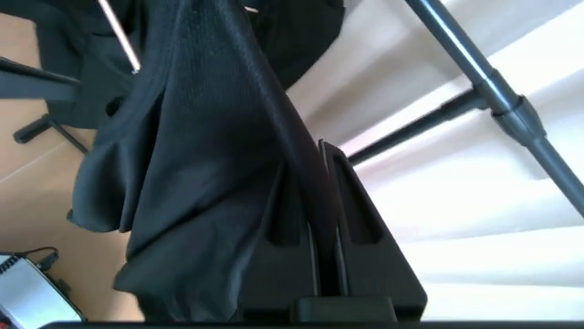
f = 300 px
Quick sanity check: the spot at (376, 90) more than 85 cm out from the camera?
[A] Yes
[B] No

B

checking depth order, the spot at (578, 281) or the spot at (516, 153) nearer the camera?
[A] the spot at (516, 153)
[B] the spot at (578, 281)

A

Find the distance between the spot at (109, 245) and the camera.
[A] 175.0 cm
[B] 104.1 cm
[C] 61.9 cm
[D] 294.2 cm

B

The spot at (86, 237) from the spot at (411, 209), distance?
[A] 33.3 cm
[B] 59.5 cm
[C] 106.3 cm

C

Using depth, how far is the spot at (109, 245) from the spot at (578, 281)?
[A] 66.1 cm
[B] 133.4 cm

B

